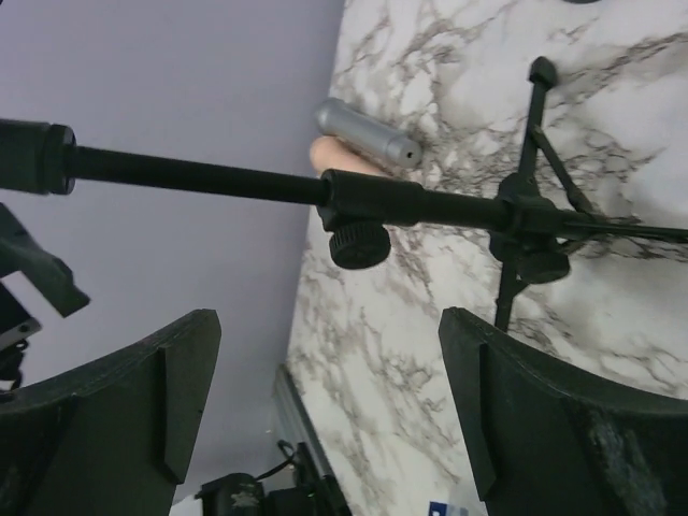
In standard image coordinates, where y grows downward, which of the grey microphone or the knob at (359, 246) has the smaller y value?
The grey microphone
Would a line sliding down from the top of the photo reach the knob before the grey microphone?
No
